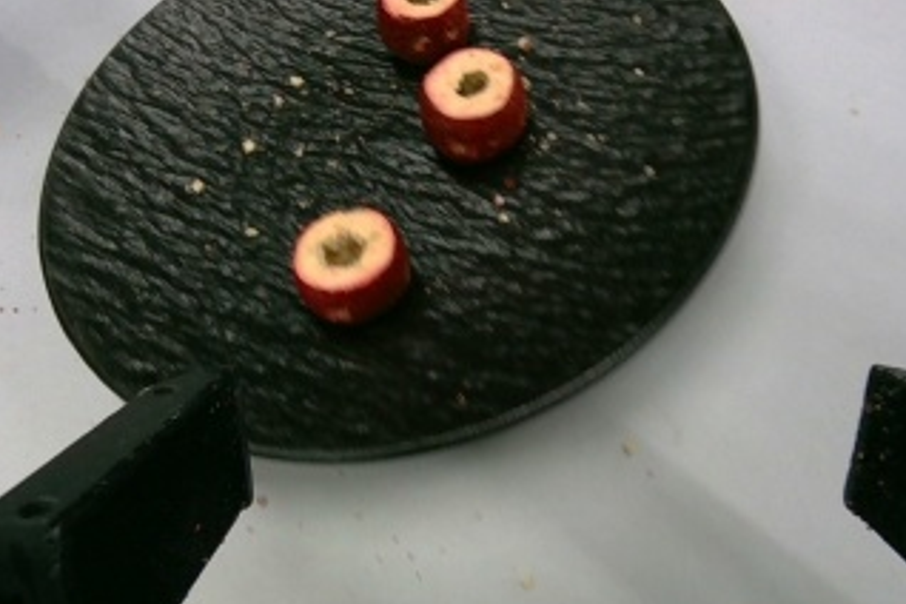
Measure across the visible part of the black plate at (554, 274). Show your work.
Physical span ≈ 18.8 cm
Opposite edges: (41, 229), (727, 229)
Span in the image = 727 − 41 = 686 px
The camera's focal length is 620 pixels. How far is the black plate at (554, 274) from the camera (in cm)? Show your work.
Distance from the camera = focal length × physical span ÷ span in the image = 620 × 18.8 ÷ 686 = 17.0 cm
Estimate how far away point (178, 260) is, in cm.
17.8
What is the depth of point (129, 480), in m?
0.064
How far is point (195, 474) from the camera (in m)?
0.075
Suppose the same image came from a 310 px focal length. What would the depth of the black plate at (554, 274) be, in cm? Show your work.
Distance from the camera = focal length × physical span ÷ span in the image = 310 × 18.8 ÷ 686 = 8.5 cm
